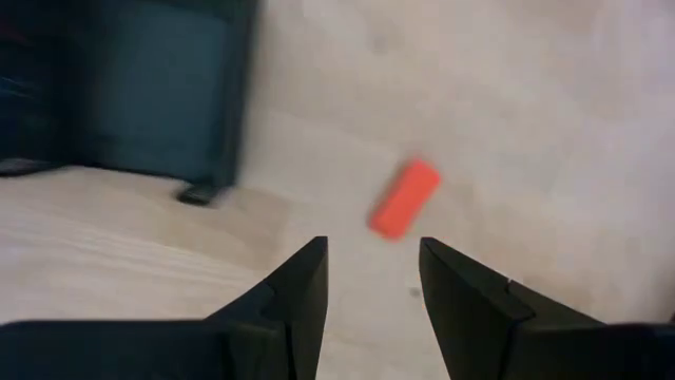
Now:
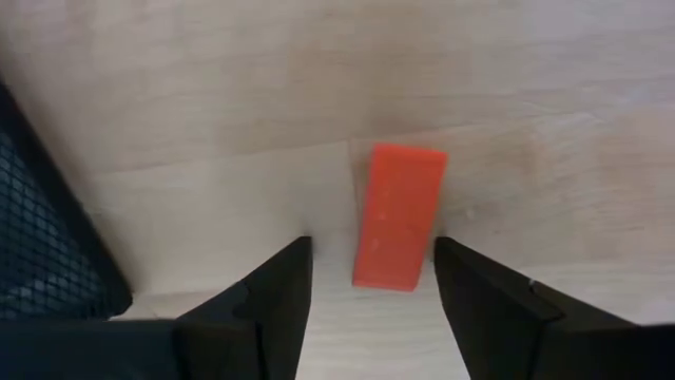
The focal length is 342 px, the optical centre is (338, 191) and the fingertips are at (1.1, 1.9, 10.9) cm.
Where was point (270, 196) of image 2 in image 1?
[344, 164]
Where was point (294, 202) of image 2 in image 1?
[354, 171]
